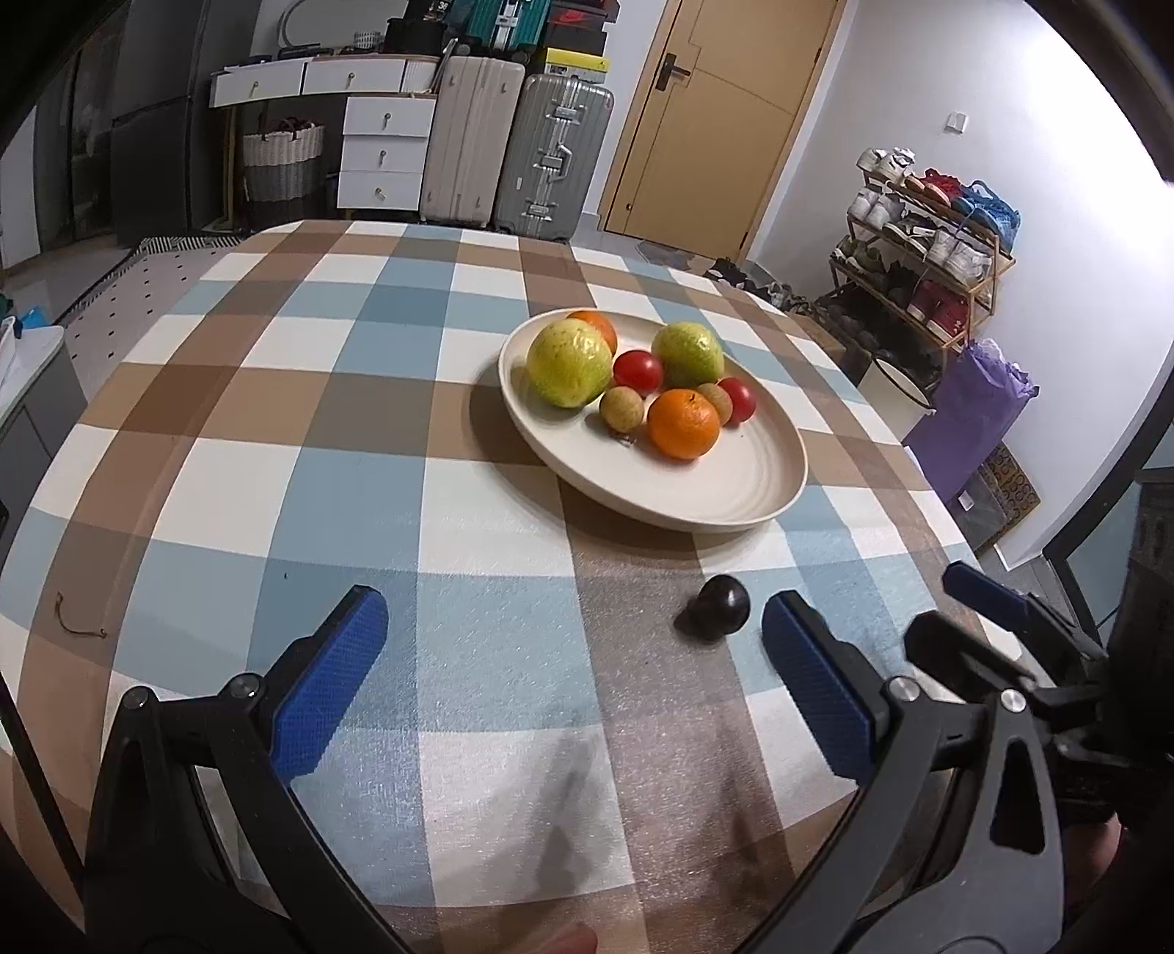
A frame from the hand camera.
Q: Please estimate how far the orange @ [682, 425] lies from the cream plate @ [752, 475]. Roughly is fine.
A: 7 centimetres
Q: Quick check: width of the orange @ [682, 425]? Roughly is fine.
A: 4 centimetres
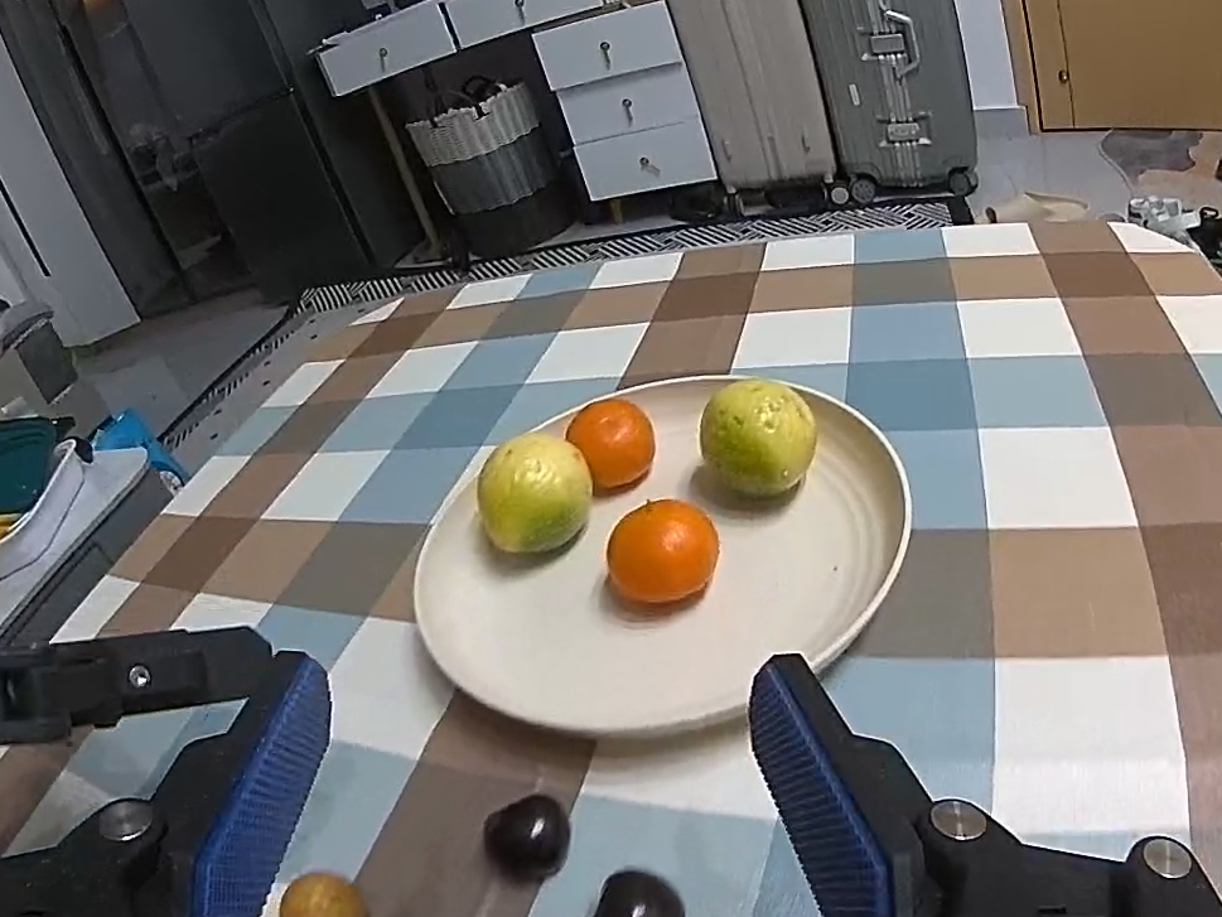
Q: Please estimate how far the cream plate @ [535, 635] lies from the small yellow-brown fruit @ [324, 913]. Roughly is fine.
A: 14 centimetres
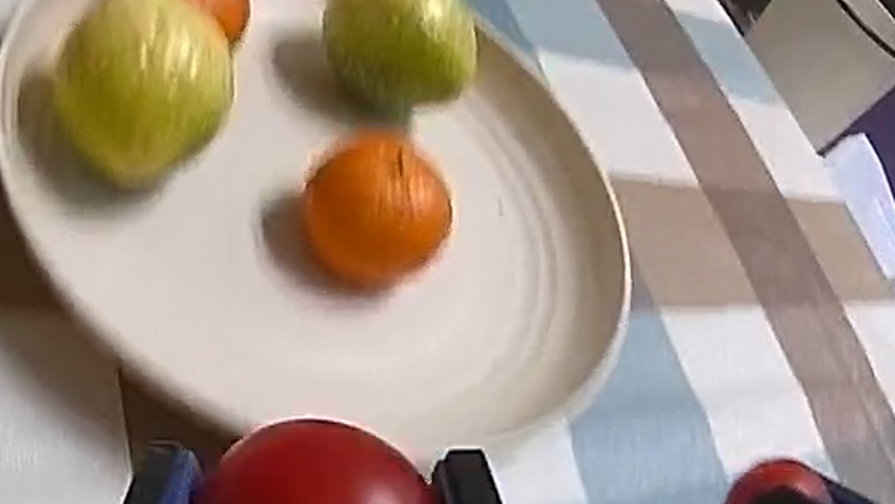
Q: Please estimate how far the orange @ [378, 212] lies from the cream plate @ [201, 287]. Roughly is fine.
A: 5 centimetres
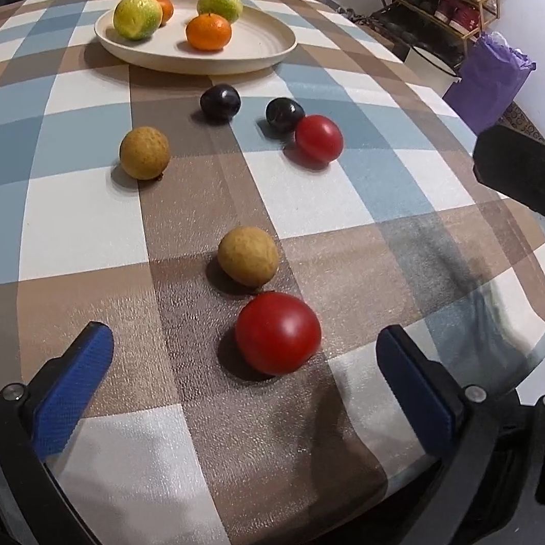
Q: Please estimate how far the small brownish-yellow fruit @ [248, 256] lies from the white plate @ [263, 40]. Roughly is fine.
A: 27 centimetres
